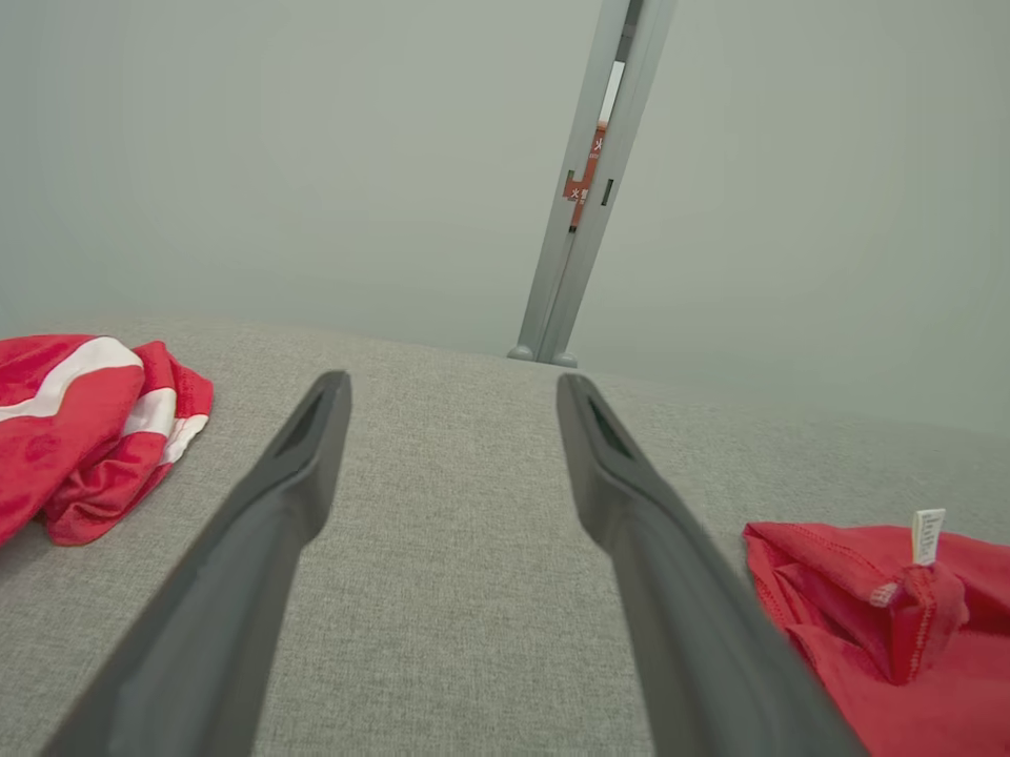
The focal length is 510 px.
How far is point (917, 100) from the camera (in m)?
0.618
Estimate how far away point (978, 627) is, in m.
0.242
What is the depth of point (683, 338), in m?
0.773
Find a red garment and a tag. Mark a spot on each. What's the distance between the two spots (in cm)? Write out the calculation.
Red garment: pixel (41, 429), depth ≈ 23.7 cm
Tag: pixel (925, 529), depth ≈ 22.1 cm
Gap across the image ≈ 40.8 cm
Depth gap = 23.7 − 22.1 = 1.6 cm
Total distance = √(gap across the image² + depth gap²) = √(40.8² + 1.6²) = 40.8 cm
